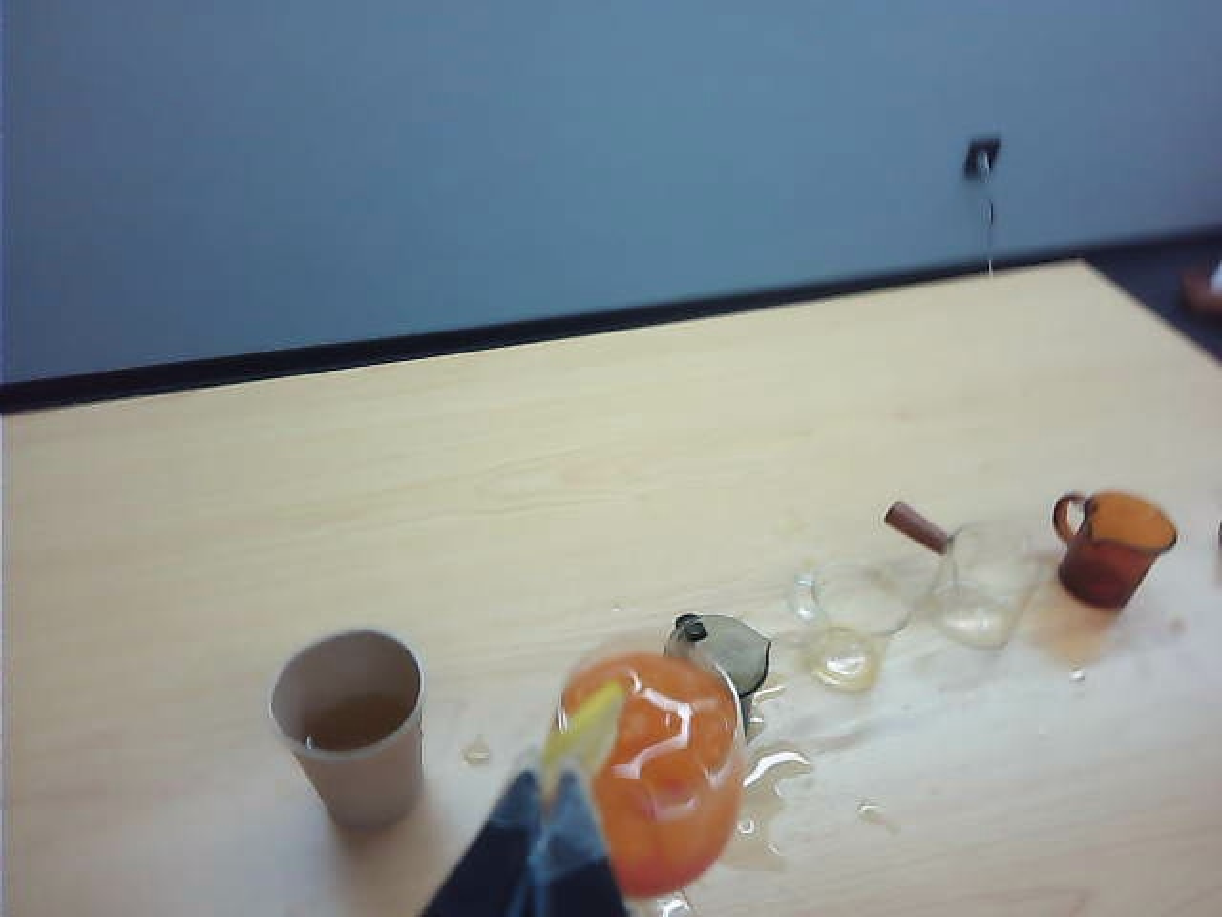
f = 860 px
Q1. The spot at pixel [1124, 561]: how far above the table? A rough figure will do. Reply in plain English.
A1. Its height is 2 in.

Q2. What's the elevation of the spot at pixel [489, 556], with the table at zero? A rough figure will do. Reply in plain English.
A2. Its height is 0 in.

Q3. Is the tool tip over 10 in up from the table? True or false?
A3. true

